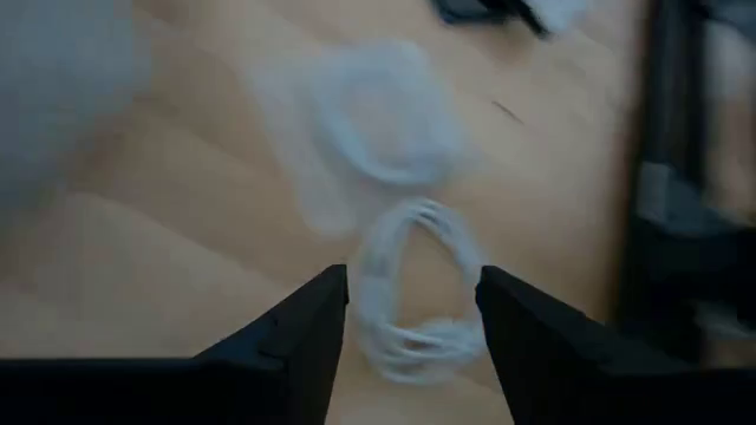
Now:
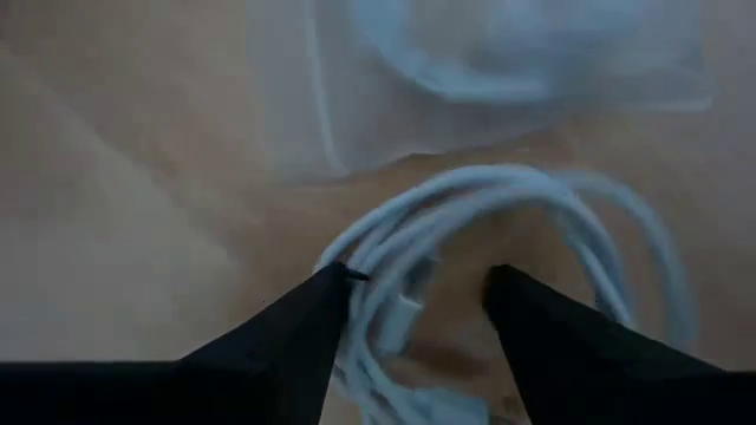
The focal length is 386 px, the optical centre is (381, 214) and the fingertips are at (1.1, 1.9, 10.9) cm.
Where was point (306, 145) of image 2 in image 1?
[328, 216]
